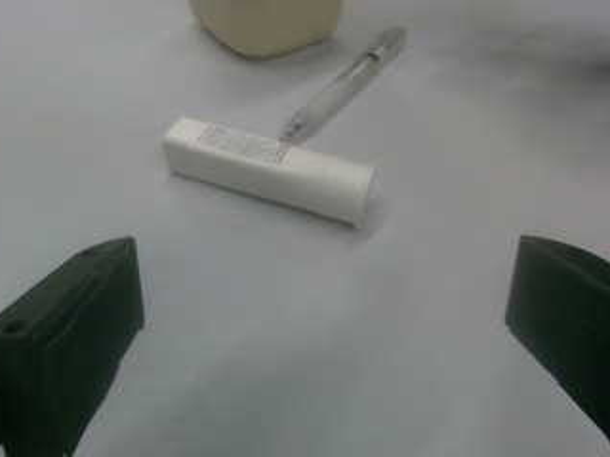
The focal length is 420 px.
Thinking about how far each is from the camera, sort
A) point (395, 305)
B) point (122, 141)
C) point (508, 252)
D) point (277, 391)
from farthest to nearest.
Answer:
point (122, 141) > point (508, 252) > point (395, 305) > point (277, 391)

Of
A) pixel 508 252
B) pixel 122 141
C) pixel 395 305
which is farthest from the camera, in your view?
pixel 122 141

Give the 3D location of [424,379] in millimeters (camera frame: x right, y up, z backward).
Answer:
(39, -49, -136)

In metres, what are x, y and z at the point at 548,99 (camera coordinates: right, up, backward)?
(0.146, 0.078, -0.255)

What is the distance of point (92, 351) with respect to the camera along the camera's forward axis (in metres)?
0.070

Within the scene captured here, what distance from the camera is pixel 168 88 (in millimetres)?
228

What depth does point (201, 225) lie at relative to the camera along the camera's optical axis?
0.168 meters

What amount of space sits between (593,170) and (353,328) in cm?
16.0

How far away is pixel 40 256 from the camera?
15.1cm

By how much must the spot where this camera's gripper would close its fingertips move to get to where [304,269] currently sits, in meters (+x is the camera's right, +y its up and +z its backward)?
(-0.004, -0.008, -0.046)

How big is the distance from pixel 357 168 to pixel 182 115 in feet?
0.345

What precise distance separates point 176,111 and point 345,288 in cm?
13.3

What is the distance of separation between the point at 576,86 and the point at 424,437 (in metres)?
0.250

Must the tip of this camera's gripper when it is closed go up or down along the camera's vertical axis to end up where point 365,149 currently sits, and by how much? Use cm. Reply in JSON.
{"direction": "up", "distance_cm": 4.7}

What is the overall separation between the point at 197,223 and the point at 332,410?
0.088 metres

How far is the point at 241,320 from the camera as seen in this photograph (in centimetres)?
14.3

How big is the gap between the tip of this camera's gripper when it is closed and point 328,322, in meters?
0.041

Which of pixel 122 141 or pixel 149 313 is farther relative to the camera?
pixel 122 141

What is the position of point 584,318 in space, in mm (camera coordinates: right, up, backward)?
(49, -16, -75)

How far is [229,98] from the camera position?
0.227m

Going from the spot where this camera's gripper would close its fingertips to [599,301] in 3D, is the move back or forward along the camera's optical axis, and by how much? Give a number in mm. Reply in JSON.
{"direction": "back", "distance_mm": 42}

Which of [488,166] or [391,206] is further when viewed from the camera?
[488,166]

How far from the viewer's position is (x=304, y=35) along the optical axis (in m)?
0.254

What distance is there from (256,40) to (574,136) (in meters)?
0.186

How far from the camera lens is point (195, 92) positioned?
228 mm

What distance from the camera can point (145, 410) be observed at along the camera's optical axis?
0.121 m

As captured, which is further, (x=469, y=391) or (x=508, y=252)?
(x=508, y=252)
